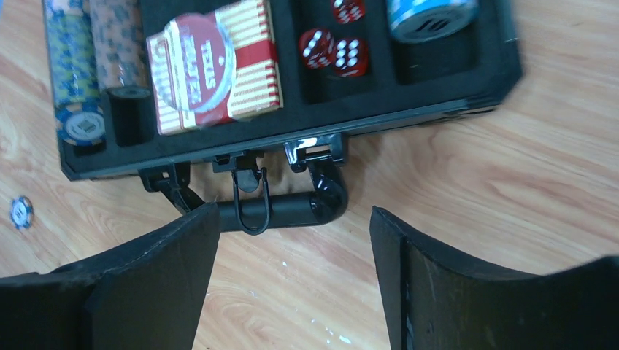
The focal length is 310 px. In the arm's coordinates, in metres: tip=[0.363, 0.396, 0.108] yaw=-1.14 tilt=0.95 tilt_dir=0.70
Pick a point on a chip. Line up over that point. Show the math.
Chip: at (22, 214)
Going straight down, the gripper lands at: (329, 202)
Gap right in the picture ≈ -0.389 m
Gap up in the picture ≈ -0.023 m
Picture right, in the arm's axes = (cos(yaw), sin(yaw)) = (cos(-1.14), sin(-1.14)) = (0.418, -0.909)
Picture up, in the arm's axes = (-sin(yaw), cos(yaw)) = (0.909, 0.418)
Move = gap right × picture right + gap up × picture up = -0.389 × (0.418, -0.909) + (-0.023) × (0.909, 0.418) = (-0.184, 0.344) m
New position = tip + move = (0.363, 0.396) + (-0.184, 0.344) = (0.179, 0.740) m
Length of the move = √((-0.184)² + 0.344²) = 0.390 m
Lined up before the move (within 0.02 m)? 0.390 ≥ 0.02, so no
